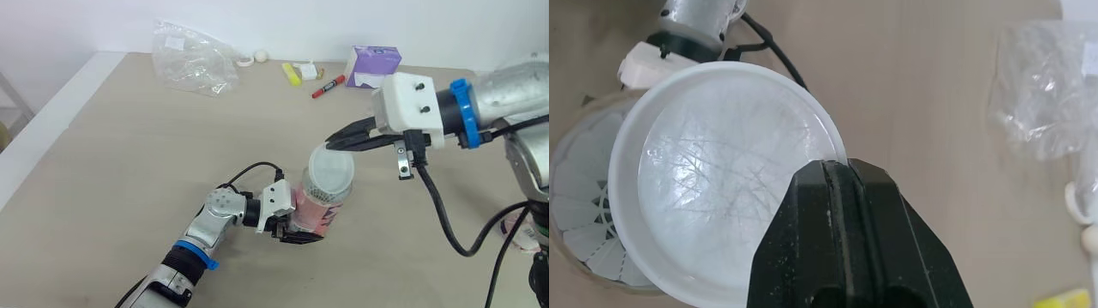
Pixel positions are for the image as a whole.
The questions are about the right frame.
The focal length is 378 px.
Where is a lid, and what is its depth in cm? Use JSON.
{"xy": [721, 188], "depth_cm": 10.8}
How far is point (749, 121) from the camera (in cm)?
10.8
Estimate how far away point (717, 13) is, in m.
0.23
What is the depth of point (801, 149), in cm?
11.0
